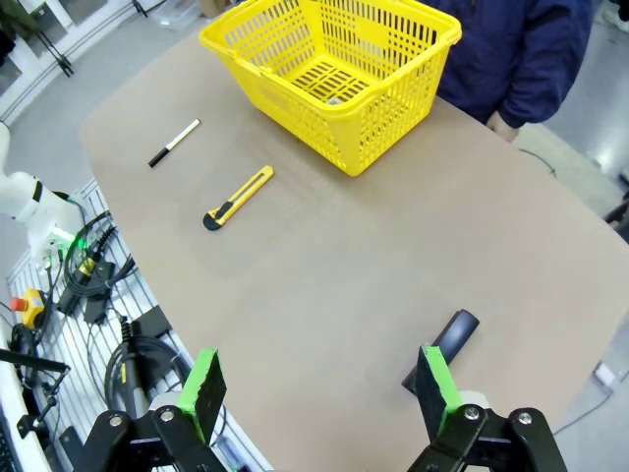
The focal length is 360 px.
**Question:** Tell me the distance from the camera to point (114, 328). (in centimeters) Format: JSON
**Answer:** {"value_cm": 69.2}

**Question:** I'd like to know the distance between point (202, 70) and point (600, 106). (in centimeters) Format: JSON
**Answer:** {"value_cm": 215.9}

**Question:** Between point (202, 70) and point (222, 40), what's closest to the camera? Format: JSON
**Answer:** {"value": "point (222, 40)"}

**Question:** How far is point (358, 354) from where the picture was taken? (in centimeters) Format: JSON
**Answer:** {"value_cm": 44.4}

**Question:** Which of point (600, 106) or point (389, 87) is the shorter distance from the camera? Format: JSON
**Answer:** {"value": "point (389, 87)"}

